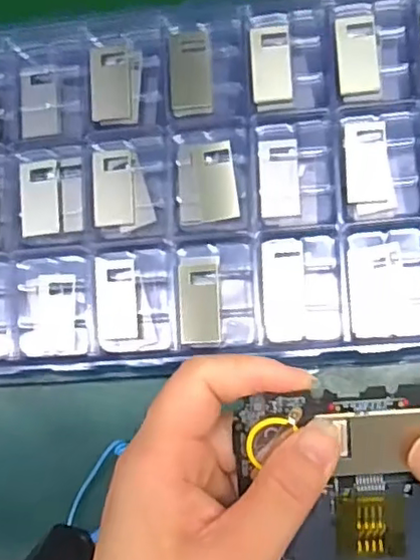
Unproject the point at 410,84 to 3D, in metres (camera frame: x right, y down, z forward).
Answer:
(0.111, -0.107, 0.337)

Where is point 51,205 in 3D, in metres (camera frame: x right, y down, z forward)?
(-0.090, -0.041, 0.372)

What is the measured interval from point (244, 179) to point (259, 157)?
0.67 inches

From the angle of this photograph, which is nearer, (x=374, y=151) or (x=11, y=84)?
(x=374, y=151)

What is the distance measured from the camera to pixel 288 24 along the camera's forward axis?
1.169ft

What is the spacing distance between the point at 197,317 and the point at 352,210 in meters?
0.103

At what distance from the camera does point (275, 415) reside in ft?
0.681

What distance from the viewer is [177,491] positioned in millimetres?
188

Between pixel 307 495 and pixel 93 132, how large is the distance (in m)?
0.256

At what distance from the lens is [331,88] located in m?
0.345

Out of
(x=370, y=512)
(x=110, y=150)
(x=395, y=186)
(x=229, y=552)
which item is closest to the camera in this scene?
(x=229, y=552)

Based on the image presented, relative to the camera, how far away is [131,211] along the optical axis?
35.8 cm

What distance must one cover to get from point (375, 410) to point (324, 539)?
5.0 centimetres

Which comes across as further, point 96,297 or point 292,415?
point 96,297

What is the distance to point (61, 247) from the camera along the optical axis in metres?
0.369

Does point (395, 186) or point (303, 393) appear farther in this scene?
point (395, 186)

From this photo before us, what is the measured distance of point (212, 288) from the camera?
0.342m

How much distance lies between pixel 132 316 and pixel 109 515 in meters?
0.164

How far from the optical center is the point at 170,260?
1.119 feet

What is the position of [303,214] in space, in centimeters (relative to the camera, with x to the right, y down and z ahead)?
(5.3, -3.6, 34.0)

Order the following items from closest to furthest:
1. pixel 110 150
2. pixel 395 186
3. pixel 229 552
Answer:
1. pixel 229 552
2. pixel 395 186
3. pixel 110 150

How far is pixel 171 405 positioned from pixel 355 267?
0.526 ft

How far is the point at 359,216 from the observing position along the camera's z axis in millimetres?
331
